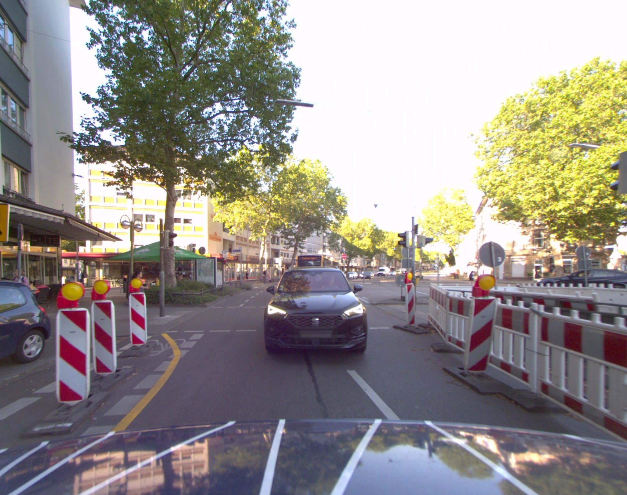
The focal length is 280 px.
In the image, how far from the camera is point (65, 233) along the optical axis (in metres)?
13.4

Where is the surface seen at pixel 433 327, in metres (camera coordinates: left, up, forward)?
(-2.78, -1.92, 6.94)

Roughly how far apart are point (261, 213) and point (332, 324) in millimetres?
32522

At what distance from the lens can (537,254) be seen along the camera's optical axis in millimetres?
44511

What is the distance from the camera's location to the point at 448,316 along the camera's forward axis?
535cm

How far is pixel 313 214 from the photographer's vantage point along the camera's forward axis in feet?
144

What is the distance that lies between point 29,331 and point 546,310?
8.68 meters

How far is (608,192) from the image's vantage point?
29870 mm

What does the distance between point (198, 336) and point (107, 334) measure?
353 centimetres

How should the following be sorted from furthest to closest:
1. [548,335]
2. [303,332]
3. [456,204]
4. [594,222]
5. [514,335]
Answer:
1. [456,204]
2. [594,222]
3. [303,332]
4. [514,335]
5. [548,335]

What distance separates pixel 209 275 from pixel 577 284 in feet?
75.6

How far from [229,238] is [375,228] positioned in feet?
165

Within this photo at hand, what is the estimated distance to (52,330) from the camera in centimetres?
259

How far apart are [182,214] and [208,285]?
65.5 ft

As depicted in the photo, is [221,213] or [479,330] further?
[221,213]

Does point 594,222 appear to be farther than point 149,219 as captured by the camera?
Yes

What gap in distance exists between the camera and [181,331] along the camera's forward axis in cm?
753

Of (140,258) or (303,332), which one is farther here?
(140,258)

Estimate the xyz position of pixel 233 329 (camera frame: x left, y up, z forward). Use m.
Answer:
(2.38, -2.38, 7.85)

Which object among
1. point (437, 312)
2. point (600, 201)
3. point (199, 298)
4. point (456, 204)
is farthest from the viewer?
point (456, 204)

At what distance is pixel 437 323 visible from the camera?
634 centimetres

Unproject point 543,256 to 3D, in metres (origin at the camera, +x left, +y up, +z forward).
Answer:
(-31.83, -1.62, 44.05)

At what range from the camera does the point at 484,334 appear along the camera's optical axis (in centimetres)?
368
